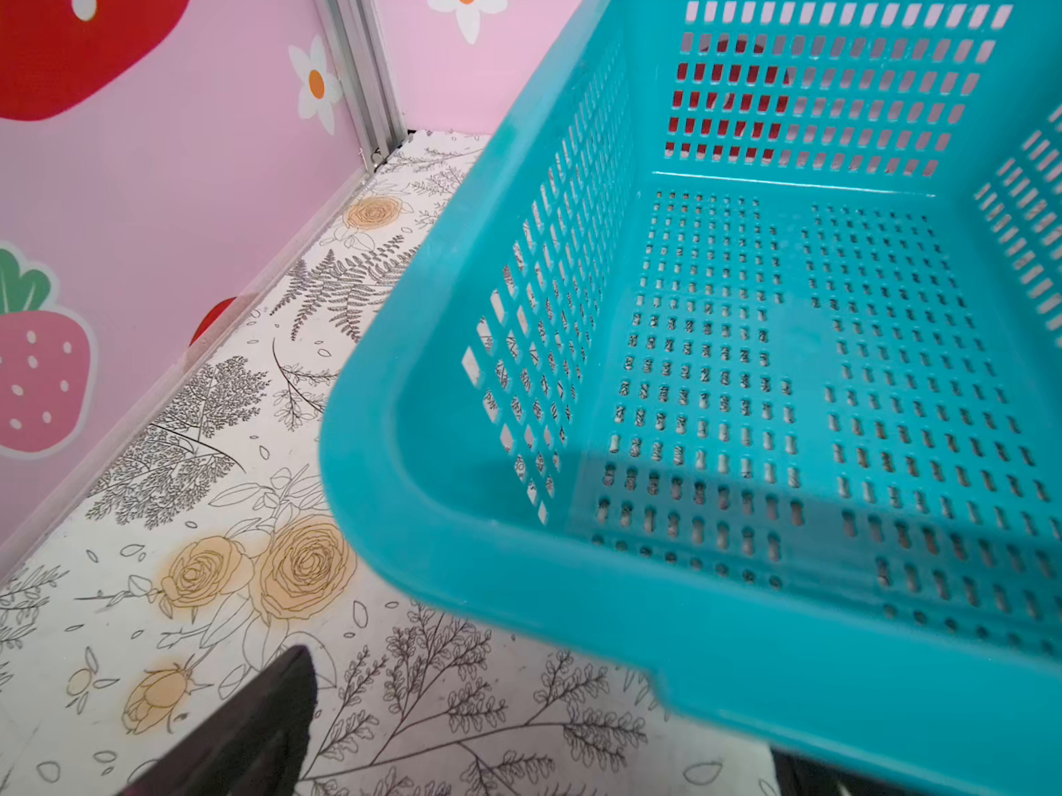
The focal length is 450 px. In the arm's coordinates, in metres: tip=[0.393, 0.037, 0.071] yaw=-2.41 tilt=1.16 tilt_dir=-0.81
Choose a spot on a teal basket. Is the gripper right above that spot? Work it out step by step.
Teal basket: pixel (769, 405)
Spot straight below the gripper: (550, 720)
Error right in the image ~ 0.100 m
Error up in the image ~ 0.107 m
Image right, in the arm's axes = (cos(yaw), sin(yaw)) = (cos(-2.41), sin(-2.41)) = (-0.744, -0.668)
Image up, in the arm's axes = (-sin(yaw), cos(yaw)) = (0.668, -0.744)
Move = error right * image right + error up * image up = 0.100 * (-0.744, -0.668) + 0.107 * (0.668, -0.744) = (-0.003, -0.146) m
Goal = tip + move = (0.393, 0.037) + (-0.003, -0.146) = (0.390, -0.109) m
Length of the move = sqrt((-0.003)**2 + (-0.146)**2) = 0.146 m
Lined up (within 0.02 m)? 0.146 >= 0.02, so no
